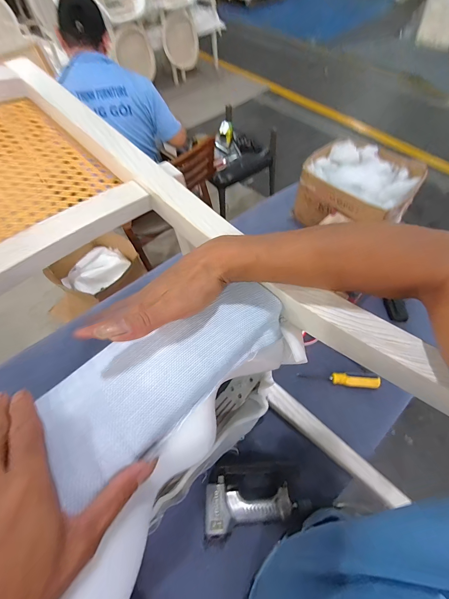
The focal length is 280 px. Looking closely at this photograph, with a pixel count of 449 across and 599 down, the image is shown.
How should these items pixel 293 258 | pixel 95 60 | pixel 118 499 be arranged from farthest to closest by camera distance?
1. pixel 95 60
2. pixel 293 258
3. pixel 118 499

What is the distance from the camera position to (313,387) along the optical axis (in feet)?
2.89

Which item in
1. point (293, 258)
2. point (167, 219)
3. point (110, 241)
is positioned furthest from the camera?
point (110, 241)

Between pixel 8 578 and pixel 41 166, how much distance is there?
42.0cm

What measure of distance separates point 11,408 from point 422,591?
0.32 meters

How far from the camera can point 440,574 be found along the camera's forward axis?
7.11 inches

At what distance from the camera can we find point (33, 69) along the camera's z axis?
421 millimetres

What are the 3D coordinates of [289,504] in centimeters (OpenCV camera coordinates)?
(13.2, 40.9, 57.1)

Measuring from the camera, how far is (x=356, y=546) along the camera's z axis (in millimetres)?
263

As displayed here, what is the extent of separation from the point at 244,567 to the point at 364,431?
1.584ft

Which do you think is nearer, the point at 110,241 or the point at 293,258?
the point at 293,258

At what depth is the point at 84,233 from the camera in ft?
4.92

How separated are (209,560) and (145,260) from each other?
127.2 centimetres

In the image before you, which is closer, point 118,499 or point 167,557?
point 118,499

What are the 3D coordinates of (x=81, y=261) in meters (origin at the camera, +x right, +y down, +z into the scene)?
(-0.742, -0.201, 1.520)

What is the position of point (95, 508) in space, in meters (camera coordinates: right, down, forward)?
(-0.086, 0.140, 0.198)

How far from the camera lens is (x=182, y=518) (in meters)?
0.60

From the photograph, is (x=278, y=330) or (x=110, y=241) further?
(x=110, y=241)

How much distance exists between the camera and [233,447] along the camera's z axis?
2.019ft

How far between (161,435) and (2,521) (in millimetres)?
106

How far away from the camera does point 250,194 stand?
2247 millimetres

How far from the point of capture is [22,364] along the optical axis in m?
0.75

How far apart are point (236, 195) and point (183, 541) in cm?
208.6
